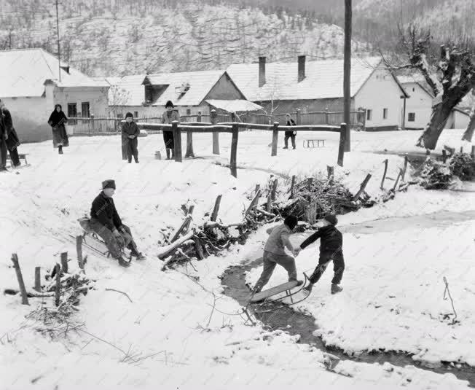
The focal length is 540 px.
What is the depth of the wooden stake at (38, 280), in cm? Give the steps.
Edges: (38, 266), (37, 291)
Actual span ≈ 32.6 cm
Apparent span = √((38 - 37)² + (291 - 266)²) = 25 px
Depth = focal length × actual span / apparent span = 540 × 32.6 / 25 = 704.2 cm
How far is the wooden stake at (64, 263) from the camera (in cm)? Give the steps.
Edges: (63, 252), (64, 272)
Actual span ≈ 28.6 cm
Apparent span = √((64 - 63)² + (272 - 252)²) = 20 px
Depth = focal length × actual span / apparent span = 540 × 28.6 / 20 = 772.2 cm
